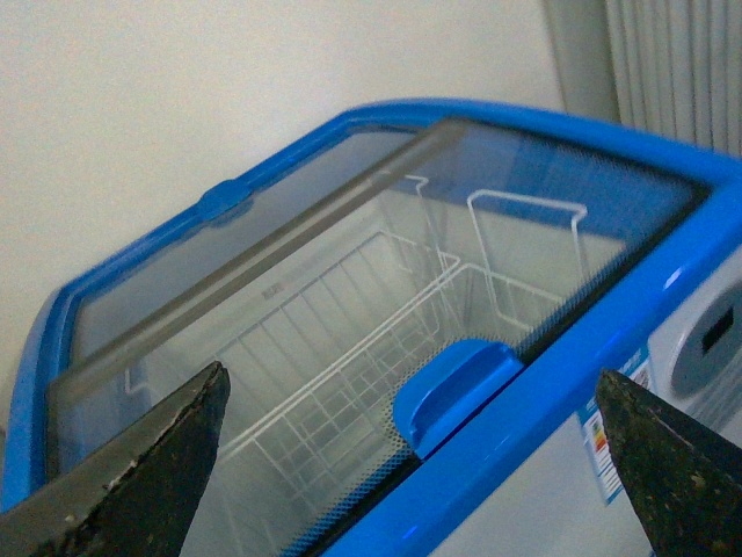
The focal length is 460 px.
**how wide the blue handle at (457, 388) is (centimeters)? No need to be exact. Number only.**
4

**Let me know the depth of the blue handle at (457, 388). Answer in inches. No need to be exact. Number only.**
10

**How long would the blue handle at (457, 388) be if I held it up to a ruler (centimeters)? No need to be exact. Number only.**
7

